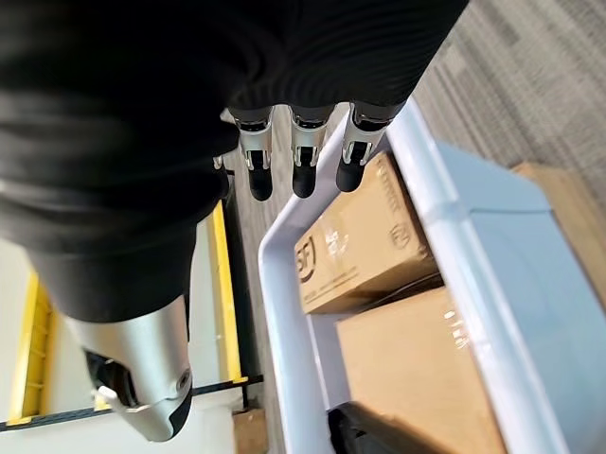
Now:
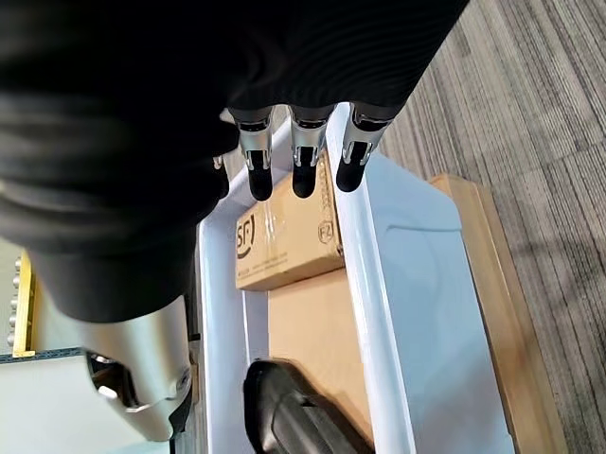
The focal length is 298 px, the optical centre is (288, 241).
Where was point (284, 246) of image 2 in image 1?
[352, 261]
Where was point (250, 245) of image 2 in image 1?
[313, 267]
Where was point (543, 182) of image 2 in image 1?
out of view
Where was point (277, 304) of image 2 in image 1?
[351, 333]
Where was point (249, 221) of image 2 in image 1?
[308, 243]
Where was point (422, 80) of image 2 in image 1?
[467, 76]
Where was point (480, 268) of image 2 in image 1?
[594, 261]
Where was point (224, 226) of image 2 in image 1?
[283, 252]
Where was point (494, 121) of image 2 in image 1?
[566, 100]
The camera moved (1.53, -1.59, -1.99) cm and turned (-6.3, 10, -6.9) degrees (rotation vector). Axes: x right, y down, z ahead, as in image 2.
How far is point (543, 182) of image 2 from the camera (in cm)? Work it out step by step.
In image 1: out of view, so can't triangulate
Depth by eye ≈ 51.0 cm
